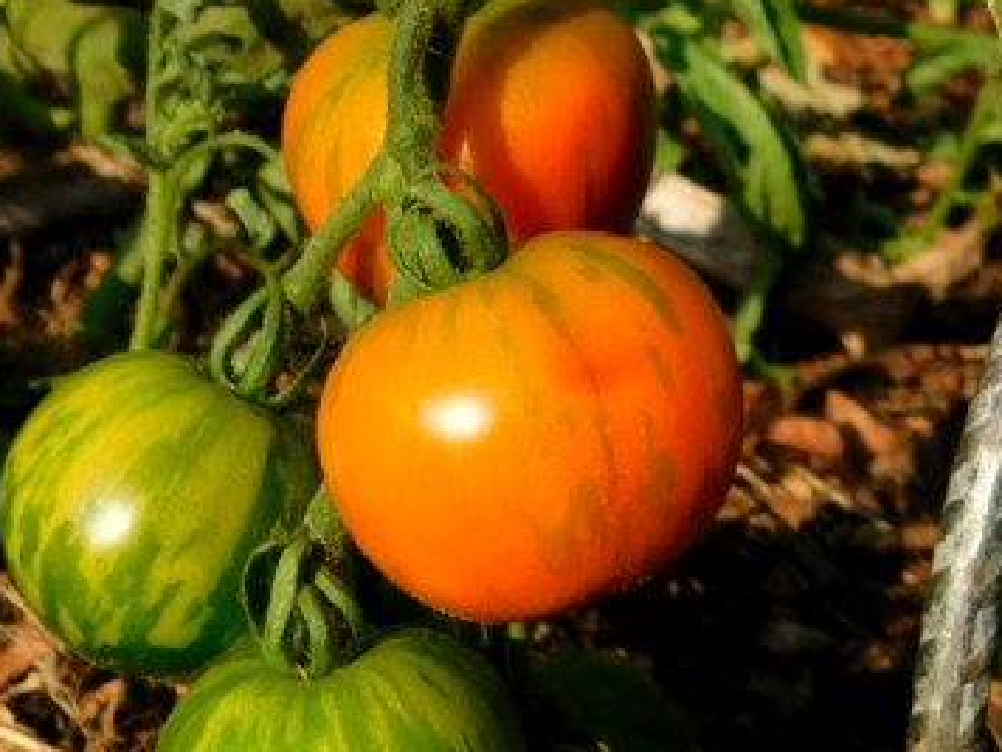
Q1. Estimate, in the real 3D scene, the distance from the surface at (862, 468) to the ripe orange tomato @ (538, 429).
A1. I get 264 mm.

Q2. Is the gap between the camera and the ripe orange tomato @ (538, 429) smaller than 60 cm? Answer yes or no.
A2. yes

